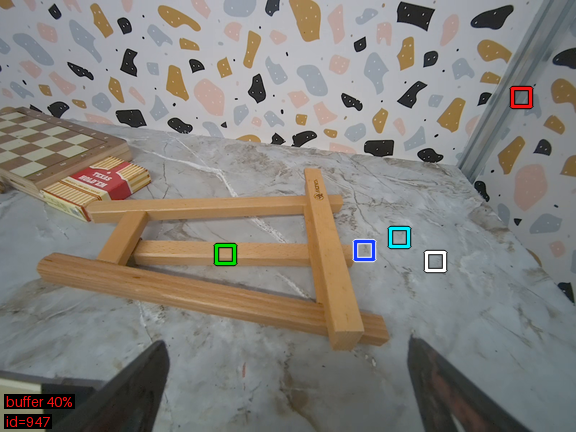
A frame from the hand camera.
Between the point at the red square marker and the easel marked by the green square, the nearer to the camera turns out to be the easel marked by the green square.
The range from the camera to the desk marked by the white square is 11 in.
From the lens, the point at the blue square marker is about 11 in away.
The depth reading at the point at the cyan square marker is 12 in.
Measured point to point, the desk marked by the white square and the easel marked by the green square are 9 in apart.
